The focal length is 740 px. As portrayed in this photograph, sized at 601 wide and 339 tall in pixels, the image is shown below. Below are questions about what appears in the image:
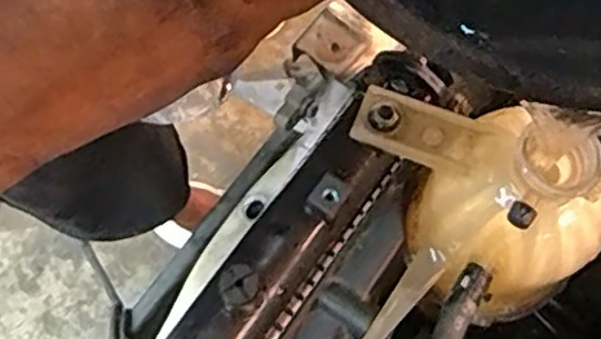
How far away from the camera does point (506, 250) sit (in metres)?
0.383

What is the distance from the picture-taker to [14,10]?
10.08 inches

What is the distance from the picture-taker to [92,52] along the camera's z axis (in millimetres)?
266

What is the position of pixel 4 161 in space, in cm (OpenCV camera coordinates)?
(-10.7, -0.4, 28.0)

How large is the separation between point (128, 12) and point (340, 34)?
241 millimetres

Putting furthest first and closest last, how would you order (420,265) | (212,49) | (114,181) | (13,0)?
(114,181) → (420,265) → (212,49) → (13,0)

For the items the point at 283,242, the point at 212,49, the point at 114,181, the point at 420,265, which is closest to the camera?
the point at 212,49

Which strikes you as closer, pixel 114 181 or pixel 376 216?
pixel 376 216

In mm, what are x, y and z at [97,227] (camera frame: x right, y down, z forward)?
(-225, 63, 859)

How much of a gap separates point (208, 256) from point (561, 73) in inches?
21.96

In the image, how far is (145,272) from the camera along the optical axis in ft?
4.155

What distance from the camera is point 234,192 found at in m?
0.906

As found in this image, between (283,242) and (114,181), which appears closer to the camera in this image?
(283,242)

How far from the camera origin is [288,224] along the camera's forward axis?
39.3 cm

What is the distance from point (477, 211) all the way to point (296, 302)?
0.370 ft

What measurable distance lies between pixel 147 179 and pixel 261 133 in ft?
1.968

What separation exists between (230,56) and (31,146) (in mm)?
80

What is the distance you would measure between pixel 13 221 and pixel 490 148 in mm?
1100

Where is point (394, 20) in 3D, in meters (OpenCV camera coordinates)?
(0.038, -0.060, 0.291)

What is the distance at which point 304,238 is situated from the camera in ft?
1.279

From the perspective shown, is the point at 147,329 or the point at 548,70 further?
the point at 147,329

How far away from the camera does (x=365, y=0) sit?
28.6cm

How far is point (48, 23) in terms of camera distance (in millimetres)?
257
